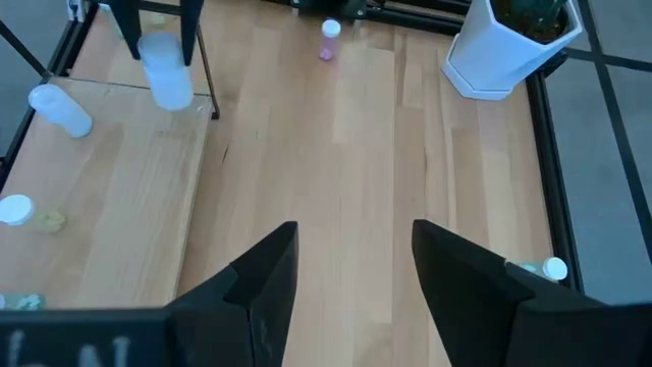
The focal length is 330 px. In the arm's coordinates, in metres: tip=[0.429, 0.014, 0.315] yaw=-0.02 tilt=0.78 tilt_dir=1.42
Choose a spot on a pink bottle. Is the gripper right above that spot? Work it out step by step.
Pink bottle: pixel (330, 29)
Spot straight below the gripper: (299, 302)
Gap right in the image ≈ 0.027 m
Gap up in the image ≈ 0.365 m
Image right, in the arm's axes = (cos(yaw), sin(yaw)) = (cos(-0.02), sin(-0.02)) = (1.000, -0.020)
Image up, in the arm's axes = (-sin(yaw), cos(yaw)) = (0.020, 1.000)
Move = gap right · image right + gap up · image up = 0.027 · (1.000, -0.020) + 0.365 · (0.020, 1.000) = (0.034, 0.364) m
Target = tip + move = (0.429, 0.014) + (0.034, 0.364) = (0.463, 0.378) m
Length of the move = √(0.034² + 0.364²) = 0.366 m
Lined up (within 0.02 m)? 0.366 ≥ 0.02, so no
